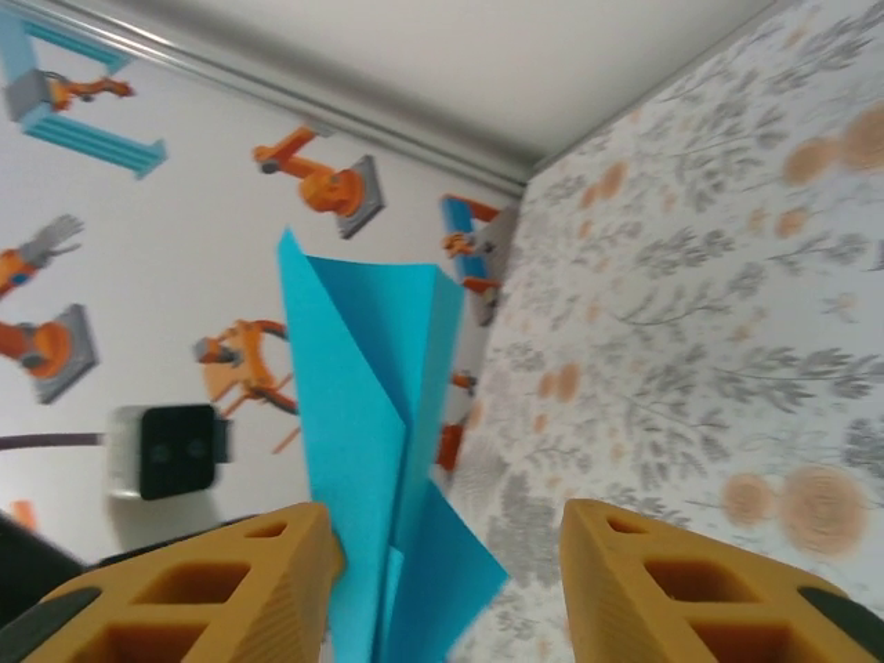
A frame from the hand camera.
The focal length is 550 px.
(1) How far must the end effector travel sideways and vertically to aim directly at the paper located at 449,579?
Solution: 0.2 centimetres to the right; 10.7 centimetres down.
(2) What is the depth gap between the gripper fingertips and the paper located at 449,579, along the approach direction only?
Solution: 7.7 centimetres.
